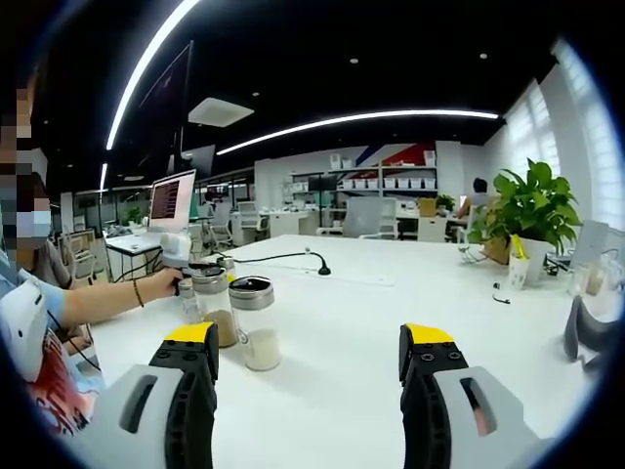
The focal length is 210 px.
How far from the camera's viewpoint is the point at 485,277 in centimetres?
45.3

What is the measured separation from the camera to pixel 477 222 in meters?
0.530

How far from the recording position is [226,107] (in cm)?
263.5

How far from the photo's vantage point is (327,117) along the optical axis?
3.530 metres

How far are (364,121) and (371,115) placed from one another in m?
1.211

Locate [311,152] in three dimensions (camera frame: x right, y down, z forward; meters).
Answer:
(0.011, -2.267, 5.446)

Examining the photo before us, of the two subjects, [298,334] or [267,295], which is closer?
[267,295]

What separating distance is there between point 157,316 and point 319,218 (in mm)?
4158

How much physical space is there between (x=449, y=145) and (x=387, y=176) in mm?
1931

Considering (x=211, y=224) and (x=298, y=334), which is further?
(x=211, y=224)

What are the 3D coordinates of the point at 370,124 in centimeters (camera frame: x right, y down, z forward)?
(144.7, -265.2, 434.0)

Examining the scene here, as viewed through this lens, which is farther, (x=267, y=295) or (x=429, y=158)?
(x=429, y=158)

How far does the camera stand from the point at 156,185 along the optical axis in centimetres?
77.3

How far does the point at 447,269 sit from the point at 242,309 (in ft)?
2.100

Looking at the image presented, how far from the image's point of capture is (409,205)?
3.037 meters

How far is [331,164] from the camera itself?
534.1 centimetres

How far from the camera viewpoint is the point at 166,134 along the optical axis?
55.2 cm

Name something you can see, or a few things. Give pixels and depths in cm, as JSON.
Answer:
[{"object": "taller jar", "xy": [212, 306], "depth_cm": 25.9}]
